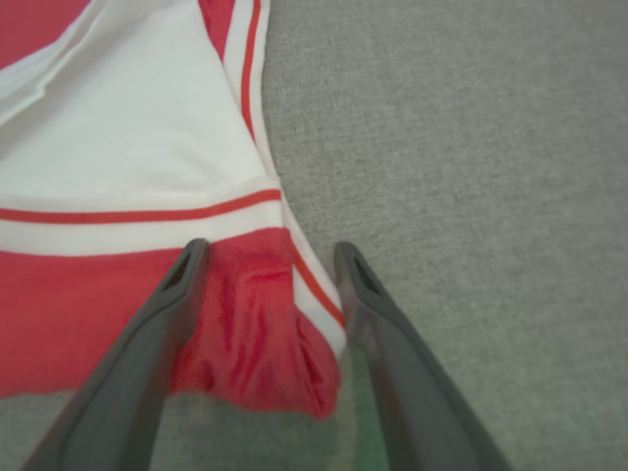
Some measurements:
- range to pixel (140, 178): 10 centimeters.
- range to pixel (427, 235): 10 centimeters.
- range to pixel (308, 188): 11 centimeters.
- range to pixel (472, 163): 11 centimeters.
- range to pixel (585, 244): 10 centimeters.
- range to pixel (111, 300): 9 centimeters.
